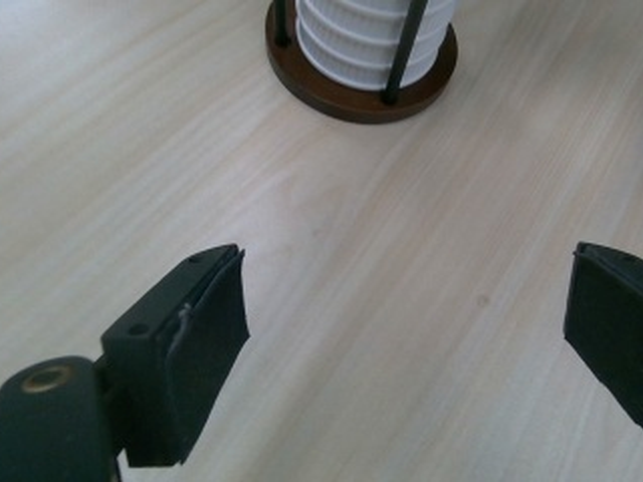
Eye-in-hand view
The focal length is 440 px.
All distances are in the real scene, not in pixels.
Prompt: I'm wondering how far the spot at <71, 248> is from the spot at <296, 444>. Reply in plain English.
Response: My estimate is 12.3 cm.

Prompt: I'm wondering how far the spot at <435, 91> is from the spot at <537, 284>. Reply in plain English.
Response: My estimate is 11.4 cm.

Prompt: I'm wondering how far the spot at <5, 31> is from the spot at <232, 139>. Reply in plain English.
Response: My estimate is 12.6 cm.

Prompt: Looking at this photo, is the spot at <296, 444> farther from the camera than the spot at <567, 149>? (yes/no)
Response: No

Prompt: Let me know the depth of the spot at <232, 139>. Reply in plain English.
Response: Roughly 21.8 cm.

